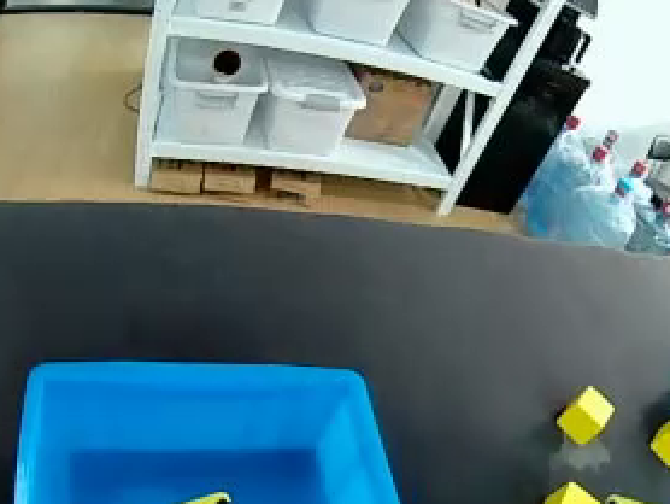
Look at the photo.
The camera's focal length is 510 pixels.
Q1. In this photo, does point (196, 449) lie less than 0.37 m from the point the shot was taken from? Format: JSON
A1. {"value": true}

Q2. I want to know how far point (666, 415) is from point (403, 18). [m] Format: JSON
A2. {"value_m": 1.480}

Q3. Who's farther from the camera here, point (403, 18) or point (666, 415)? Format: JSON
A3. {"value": "point (403, 18)"}

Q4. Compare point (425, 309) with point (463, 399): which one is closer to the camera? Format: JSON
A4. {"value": "point (463, 399)"}

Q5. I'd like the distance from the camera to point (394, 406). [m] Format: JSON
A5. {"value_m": 0.334}

